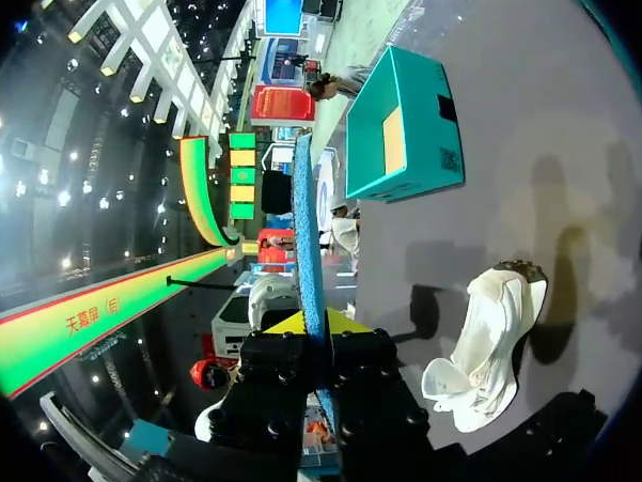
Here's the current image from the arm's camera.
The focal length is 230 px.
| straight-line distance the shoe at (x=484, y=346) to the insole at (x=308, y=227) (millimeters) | 272 |
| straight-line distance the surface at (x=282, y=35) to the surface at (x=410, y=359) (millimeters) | 8239 |
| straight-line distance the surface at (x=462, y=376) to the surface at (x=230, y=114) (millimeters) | 9181 |
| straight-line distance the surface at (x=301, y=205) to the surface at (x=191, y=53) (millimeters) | 8790 |
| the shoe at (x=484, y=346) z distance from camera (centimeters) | 20.4 |
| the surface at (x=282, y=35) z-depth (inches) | 193.5 |
